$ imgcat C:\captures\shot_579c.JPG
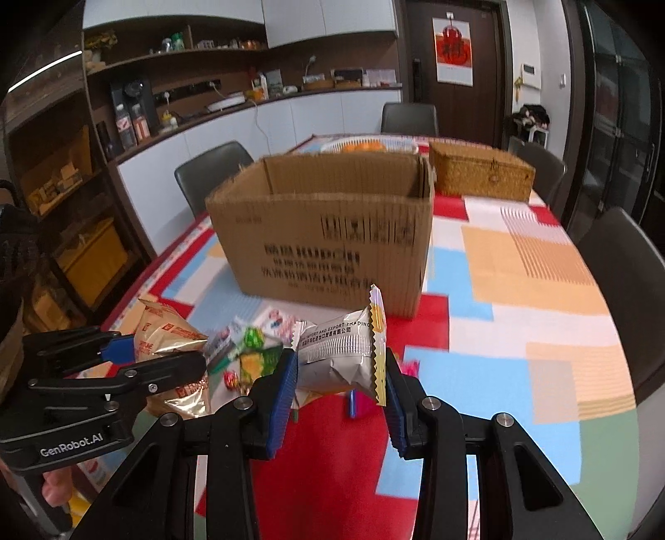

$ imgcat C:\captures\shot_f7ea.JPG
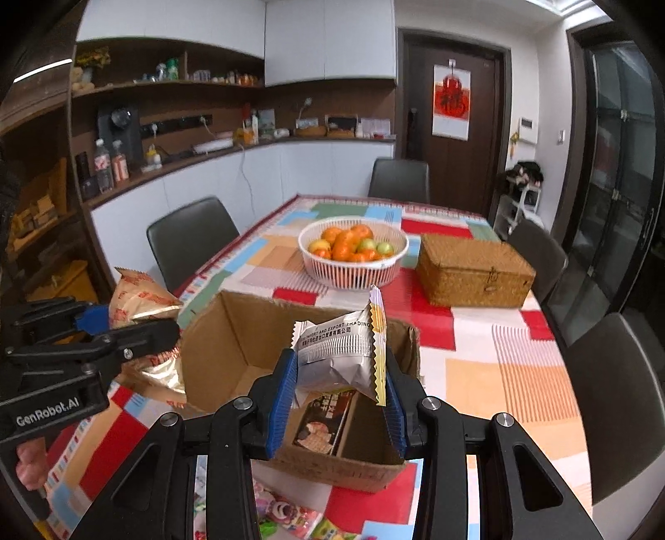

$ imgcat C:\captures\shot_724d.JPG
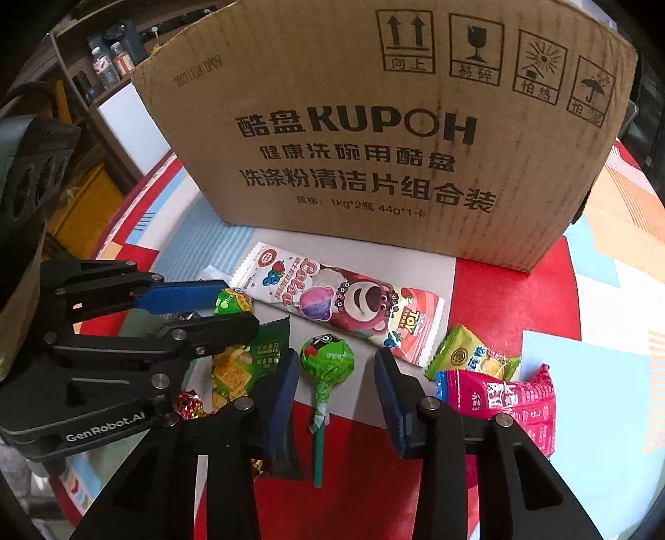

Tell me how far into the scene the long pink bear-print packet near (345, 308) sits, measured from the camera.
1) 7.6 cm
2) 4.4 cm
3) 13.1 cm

3

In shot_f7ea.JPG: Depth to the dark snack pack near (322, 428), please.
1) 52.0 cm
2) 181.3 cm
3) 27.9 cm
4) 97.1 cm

3

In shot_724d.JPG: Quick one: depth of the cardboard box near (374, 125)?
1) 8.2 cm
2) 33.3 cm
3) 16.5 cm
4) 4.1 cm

1

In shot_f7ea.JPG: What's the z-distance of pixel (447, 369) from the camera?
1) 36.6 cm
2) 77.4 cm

1

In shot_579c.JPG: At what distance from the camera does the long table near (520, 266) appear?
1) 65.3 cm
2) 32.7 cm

2

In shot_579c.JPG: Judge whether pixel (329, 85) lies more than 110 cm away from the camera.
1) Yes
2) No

1

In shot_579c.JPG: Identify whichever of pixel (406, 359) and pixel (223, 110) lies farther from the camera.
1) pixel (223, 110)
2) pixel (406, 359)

1

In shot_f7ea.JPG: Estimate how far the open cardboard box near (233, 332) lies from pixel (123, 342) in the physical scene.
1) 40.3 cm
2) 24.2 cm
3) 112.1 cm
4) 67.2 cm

2

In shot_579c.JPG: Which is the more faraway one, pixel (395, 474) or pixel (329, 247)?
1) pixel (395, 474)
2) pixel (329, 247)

2

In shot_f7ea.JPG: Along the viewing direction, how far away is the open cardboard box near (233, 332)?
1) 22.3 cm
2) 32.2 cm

2

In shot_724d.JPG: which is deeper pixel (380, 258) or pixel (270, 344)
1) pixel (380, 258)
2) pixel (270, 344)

1

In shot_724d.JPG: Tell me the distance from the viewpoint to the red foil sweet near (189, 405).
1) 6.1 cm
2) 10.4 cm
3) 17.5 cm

2

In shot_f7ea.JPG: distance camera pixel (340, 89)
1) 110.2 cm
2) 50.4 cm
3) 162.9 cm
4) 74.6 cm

3

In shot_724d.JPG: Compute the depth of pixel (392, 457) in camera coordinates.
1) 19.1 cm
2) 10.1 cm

2

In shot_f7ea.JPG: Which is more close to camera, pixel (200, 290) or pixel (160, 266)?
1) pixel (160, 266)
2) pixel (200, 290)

2

